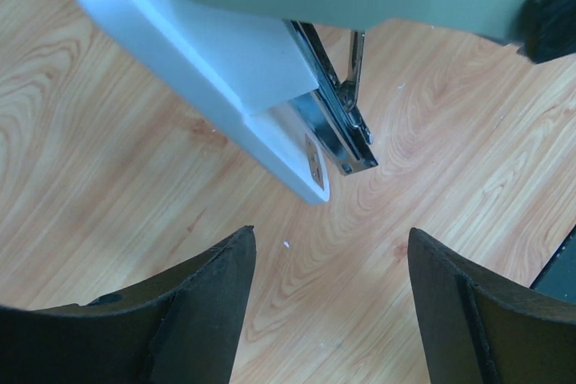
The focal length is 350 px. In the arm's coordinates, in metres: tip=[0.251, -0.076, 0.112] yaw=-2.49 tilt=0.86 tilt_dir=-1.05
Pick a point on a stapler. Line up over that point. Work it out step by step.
Stapler: pixel (234, 52)
Where the gripper would land: (308, 213)
Offset right in the picture ≈ -0.031 m
Offset up in the picture ≈ 0.047 m
Picture right, in the arm's axes = (cos(yaw), sin(yaw)) = (cos(-2.49), sin(-2.49)) = (-0.795, -0.606)
Picture up, in the arm's axes = (-sin(yaw), cos(yaw)) = (0.606, -0.795)
Move = offset right × picture right + offset up × picture up = -0.031 × (-0.795, -0.606) + 0.047 × (0.606, -0.795) = (0.053, -0.019) m
Target = tip + move = (0.251, -0.076) + (0.053, -0.019) = (0.304, -0.095) m
Distance to move = √(0.053² + (-0.019)²) = 0.056 m
Already lined up (within 0.02 m)? 0.056 ≥ 0.02, so no
